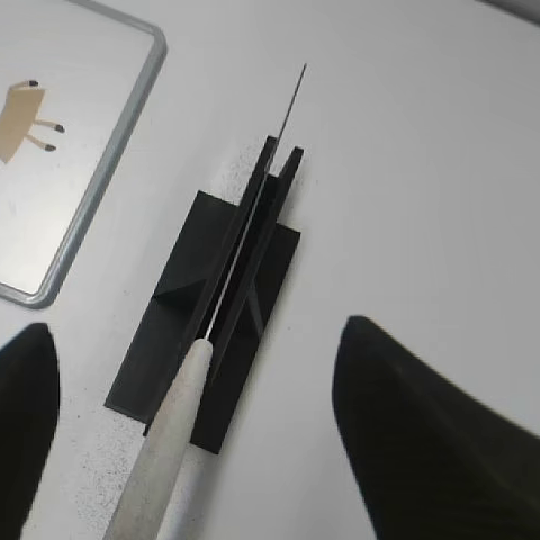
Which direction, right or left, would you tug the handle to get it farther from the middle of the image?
left

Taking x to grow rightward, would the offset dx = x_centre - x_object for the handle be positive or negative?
positive

